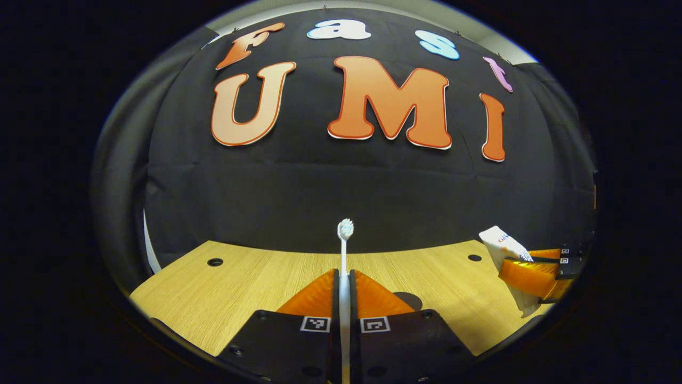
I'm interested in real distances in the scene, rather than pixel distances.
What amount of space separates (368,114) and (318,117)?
136 mm

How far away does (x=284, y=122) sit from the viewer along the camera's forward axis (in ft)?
1.36

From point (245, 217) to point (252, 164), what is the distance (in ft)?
0.65

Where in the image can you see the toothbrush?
[344, 250]

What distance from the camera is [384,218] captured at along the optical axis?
50.9cm

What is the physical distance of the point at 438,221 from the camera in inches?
20.68

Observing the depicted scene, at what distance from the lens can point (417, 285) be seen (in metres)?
0.36

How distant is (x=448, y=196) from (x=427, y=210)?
0.311 ft

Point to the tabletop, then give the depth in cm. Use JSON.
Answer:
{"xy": [250, 277], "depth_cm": 36.5}

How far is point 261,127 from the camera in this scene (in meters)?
0.41

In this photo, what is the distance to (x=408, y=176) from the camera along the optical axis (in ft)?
1.55

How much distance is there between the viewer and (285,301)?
30.0cm

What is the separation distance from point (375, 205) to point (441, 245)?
1.177ft

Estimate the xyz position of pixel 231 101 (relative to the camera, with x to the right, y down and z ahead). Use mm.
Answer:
(-349, -339, 382)

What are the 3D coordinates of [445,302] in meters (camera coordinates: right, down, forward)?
(0.247, 0.288, 0.266)

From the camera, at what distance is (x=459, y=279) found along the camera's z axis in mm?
345

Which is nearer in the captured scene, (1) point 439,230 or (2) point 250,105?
(2) point 250,105

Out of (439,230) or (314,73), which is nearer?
(314,73)

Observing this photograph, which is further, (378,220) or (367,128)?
(378,220)
